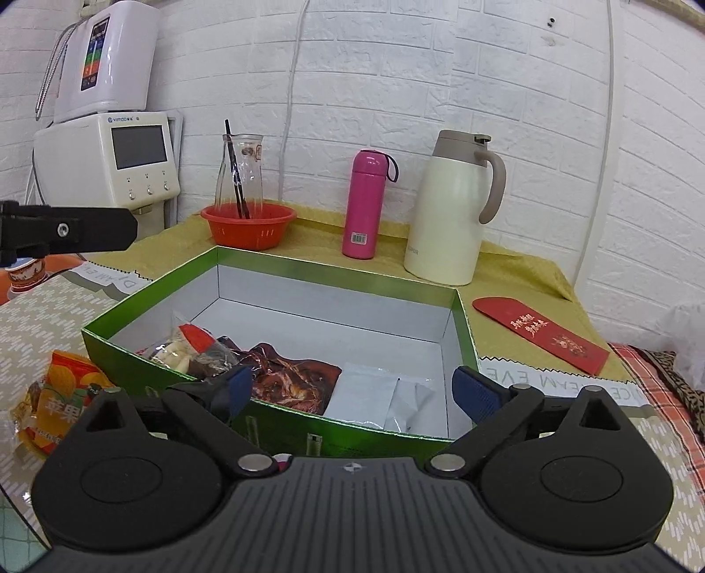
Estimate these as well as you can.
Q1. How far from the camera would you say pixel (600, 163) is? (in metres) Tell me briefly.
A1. Looking through the camera, pixel (600, 163) is about 0.497 metres away.

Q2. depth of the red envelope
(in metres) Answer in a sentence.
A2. The distance from the camera to the red envelope comes out to 0.408 metres.

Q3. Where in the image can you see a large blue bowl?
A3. I don't see a large blue bowl.

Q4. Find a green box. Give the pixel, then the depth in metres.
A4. (282, 268), 0.354 metres

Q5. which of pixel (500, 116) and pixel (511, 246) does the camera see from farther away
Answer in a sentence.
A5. Of pixel (500, 116) and pixel (511, 246), the one sitting further away is pixel (511, 246).

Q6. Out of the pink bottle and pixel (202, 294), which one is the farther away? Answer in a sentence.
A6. Measured from the camera, the farther of the pink bottle and pixel (202, 294) is the pink bottle.

